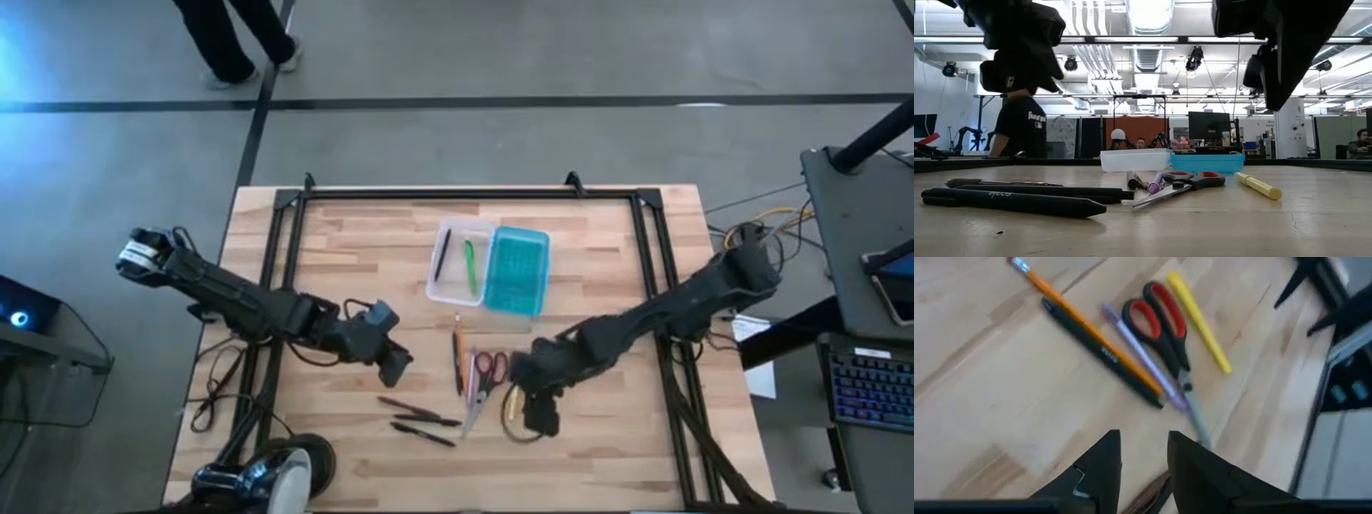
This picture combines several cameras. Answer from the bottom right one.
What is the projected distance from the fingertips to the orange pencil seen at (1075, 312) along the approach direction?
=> about 0.157 m
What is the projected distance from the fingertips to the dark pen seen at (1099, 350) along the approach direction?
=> about 0.152 m
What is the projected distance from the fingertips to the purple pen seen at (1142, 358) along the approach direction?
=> about 0.176 m
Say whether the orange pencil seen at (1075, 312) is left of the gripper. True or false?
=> true
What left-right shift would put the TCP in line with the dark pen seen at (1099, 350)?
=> 0.029 m to the left
